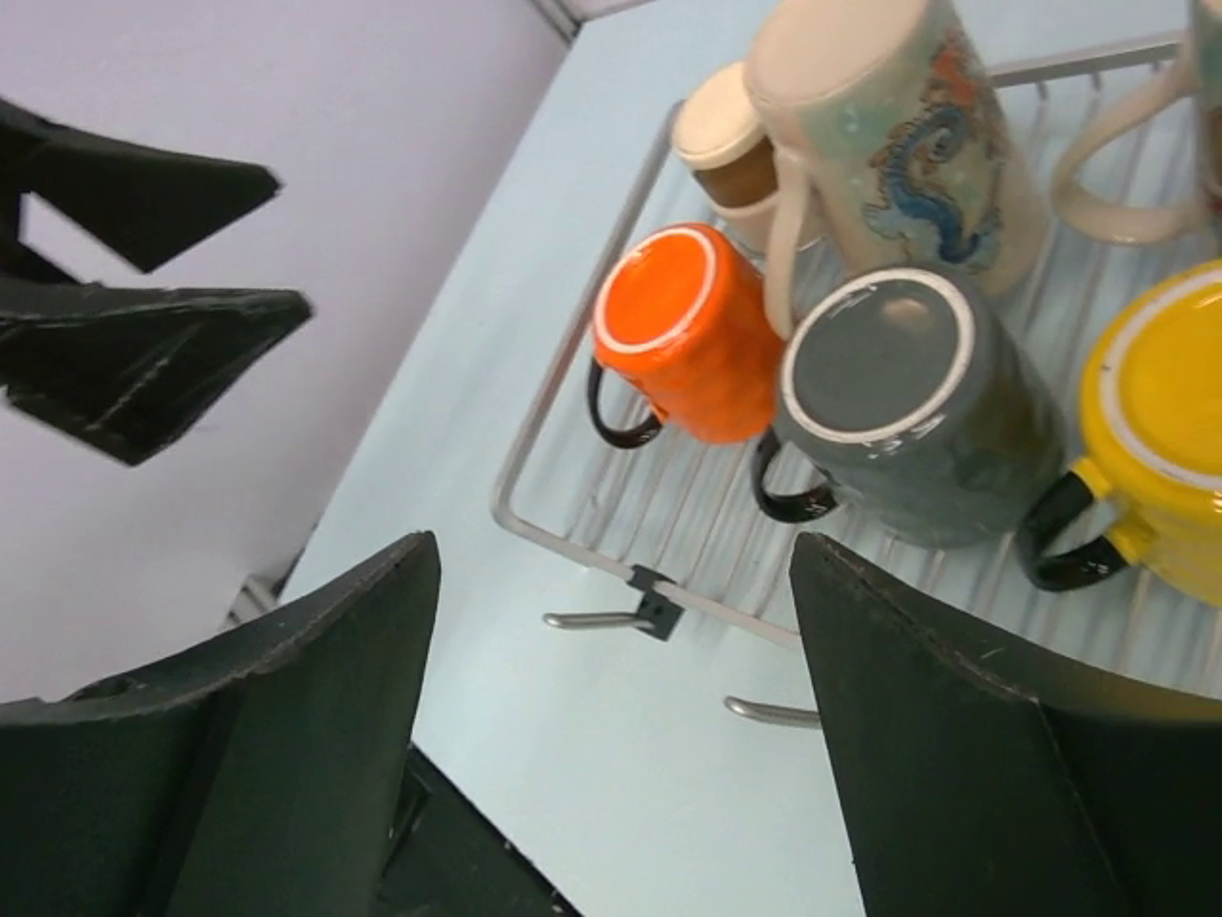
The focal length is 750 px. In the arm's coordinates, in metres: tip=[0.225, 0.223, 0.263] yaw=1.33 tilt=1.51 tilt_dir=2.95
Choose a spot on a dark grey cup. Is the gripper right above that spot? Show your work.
Dark grey cup: at (930, 428)
Where the gripper would land: (984, 760)
Gap right in the picture ≈ 0.042 m, ignoring height (the point only appears left of the landing spot because of the viewpoint)
Gap up in the picture ≈ 0.076 m
Picture right, in the arm's axes = (cos(yaw), sin(yaw)) = (cos(1.33), sin(1.33)) = (0.238, 0.971)
Picture up, in the arm's axes = (-sin(yaw), cos(yaw)) = (-0.971, 0.238)
Move = gap right * picture right + gap up * picture up = 0.042 * (0.238, 0.971) + 0.076 * (-0.971, 0.238) = (-0.064, 0.059) m
Goal = tip + move = (0.225, 0.223) + (-0.064, 0.059) = (0.161, 0.282) m
Distance to move = sqrt((-0.064)^2 + 0.059^2) = 0.087 m
Lined up (within 0.02 m)? 0.087 >= 0.02, so no
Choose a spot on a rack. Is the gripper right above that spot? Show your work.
Rack: at (663, 507)
Where the gripper would land: (984, 760)
Gap right in the picture ≈ -0.147 m
Gap up in the picture ≈ 0.172 m
Picture right, in the arm's axes = (cos(yaw), sin(yaw)) = (cos(1.33), sin(1.33)) = (0.238, 0.971)
Picture up, in the arm's axes = (-sin(yaw), cos(yaw)) = (-0.971, 0.238)
Move = gap right * picture right + gap up * picture up = -0.147 * (0.238, 0.971) + 0.172 * (-0.971, 0.238) = (-0.202, -0.102) m
Goal = tip + move = (0.225, 0.223) + (-0.202, -0.102) = (0.023, 0.121) m
Distance to move = sqrt((-0.202)^2 + (-0.102)^2) = 0.226 m
Lined up (within 0.02 m)? 0.226 >= 0.02, so no
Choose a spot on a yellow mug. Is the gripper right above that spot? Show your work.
Yellow mug: at (1152, 381)
Where the gripper would land: (984, 760)
Gap right in the picture ≈ 0.102 m
Gap up in the picture ≈ 0.064 m
Picture right, in the arm's axes = (cos(yaw), sin(yaw)) = (cos(1.33), sin(1.33)) = (0.238, 0.971)
Picture up, in the arm's axes = (-sin(yaw), cos(yaw)) = (-0.971, 0.238)
Move = gap right * picture right + gap up * picture up = 0.102 * (0.238, 0.971) + 0.064 * (-0.971, 0.238) = (-0.038, 0.114) m
Goal = tip + move = (0.225, 0.223) + (-0.038, 0.114) = (0.187, 0.337) m
Distance to move = sqrt((-0.038)^2 + 0.114^2) = 0.120 m
Lined up (within 0.02 m)? 0.120 >= 0.02, so no
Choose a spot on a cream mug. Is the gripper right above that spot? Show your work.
Cream mug: at (871, 94)
Where the gripper would land: (984, 760)
Gap right in the picture ≈ 0.065 m, ignoring height (the point only appears left of the landing spot because of the viewpoint)
Gap up in the picture ≈ 0.182 m
Picture right, in the arm's axes = (cos(yaw), sin(yaw)) = (cos(1.33), sin(1.33)) = (0.238, 0.971)
Picture up, in the arm's axes = (-sin(yaw), cos(yaw)) = (-0.971, 0.238)
Move = gap right * picture right + gap up * picture up = 0.065 * (0.238, 0.971) + 0.182 * (-0.971, 0.238) = (-0.161, 0.106) m
Goal = tip + move = (0.225, 0.223) + (-0.161, 0.106) = (0.064, 0.329) m
Distance to move = sqrt((-0.161)^2 + 0.106^2) = 0.193 m
Lined up (within 0.02 m)? 0.193 >= 0.02, so no
